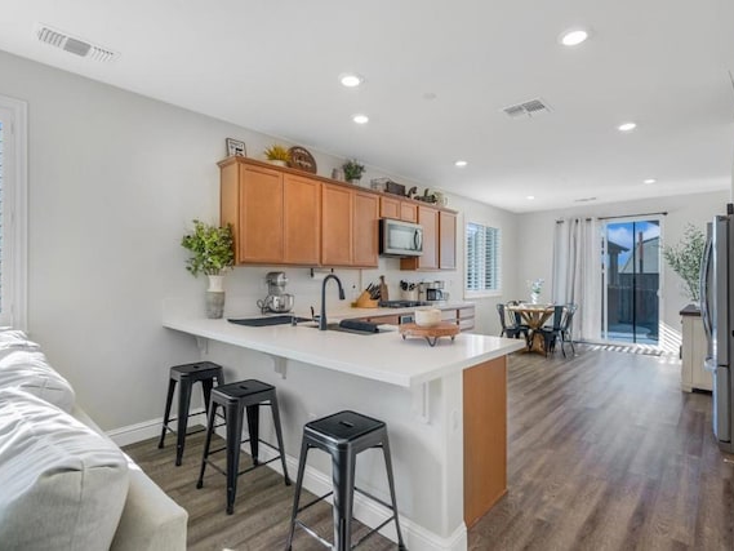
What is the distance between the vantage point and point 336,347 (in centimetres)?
205

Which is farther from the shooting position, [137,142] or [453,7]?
[137,142]

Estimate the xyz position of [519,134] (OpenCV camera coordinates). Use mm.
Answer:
(1493, -1377, 3948)

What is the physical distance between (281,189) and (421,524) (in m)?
2.88

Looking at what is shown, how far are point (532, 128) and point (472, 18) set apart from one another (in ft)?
6.08

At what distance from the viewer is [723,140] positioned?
4000 millimetres

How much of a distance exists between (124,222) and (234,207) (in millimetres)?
806

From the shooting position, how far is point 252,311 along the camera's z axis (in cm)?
390

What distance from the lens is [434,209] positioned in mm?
5711

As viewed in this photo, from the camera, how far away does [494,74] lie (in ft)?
9.15

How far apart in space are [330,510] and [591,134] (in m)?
3.95

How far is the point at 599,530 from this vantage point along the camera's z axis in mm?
2025

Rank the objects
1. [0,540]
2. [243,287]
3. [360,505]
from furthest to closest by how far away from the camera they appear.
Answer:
[243,287] > [360,505] > [0,540]

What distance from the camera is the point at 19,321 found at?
106 inches

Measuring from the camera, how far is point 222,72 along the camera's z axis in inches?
112

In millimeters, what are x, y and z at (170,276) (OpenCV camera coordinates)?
(-1590, 10, 3367)

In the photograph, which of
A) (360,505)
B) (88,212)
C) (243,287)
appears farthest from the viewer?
(243,287)

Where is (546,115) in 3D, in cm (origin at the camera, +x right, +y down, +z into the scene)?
(155, -138, 347)

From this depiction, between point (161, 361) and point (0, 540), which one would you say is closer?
point (0, 540)

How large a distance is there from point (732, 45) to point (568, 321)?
15.4ft

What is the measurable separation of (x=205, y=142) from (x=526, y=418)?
373 cm

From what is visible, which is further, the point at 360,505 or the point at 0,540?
the point at 360,505

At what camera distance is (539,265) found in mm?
8315
